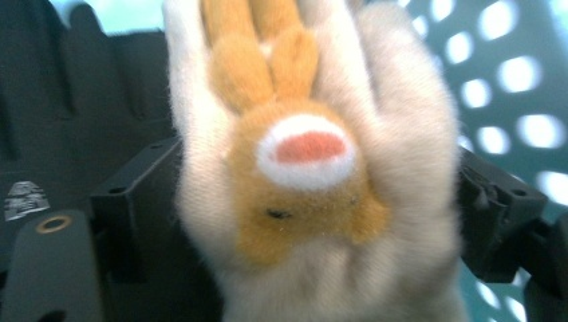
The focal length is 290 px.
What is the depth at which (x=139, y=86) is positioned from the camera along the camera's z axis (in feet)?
0.382

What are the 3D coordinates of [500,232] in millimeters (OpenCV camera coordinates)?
(53, 18, 71)

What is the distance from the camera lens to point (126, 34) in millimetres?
119

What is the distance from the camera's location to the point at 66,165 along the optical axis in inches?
4.33

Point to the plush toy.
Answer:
(308, 176)

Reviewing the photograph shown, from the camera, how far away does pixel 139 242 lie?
7.4cm

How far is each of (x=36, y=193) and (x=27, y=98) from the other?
3.7cm

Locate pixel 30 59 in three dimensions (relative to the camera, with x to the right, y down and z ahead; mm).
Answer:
(-101, -40, 114)

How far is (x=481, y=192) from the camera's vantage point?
0.074 meters

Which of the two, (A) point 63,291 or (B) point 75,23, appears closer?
(A) point 63,291

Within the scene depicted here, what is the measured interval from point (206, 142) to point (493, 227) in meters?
0.079

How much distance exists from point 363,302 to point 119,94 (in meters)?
0.115

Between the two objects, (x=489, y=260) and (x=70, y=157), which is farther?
(x=70, y=157)

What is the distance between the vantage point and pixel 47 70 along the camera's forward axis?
0.375 ft

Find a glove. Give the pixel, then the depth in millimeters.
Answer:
[82,87], 114 millimeters

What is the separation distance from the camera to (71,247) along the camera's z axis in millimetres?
62

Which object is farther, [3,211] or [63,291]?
[3,211]

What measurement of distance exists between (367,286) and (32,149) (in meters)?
0.129

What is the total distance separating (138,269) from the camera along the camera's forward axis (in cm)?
7.5
